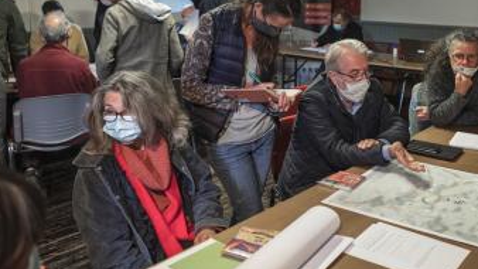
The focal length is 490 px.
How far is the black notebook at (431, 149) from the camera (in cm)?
211.8
